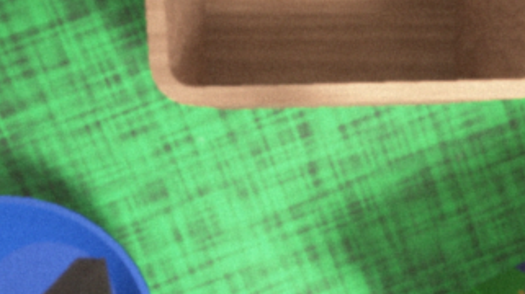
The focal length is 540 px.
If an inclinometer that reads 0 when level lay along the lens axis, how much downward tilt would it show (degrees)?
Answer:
86°.
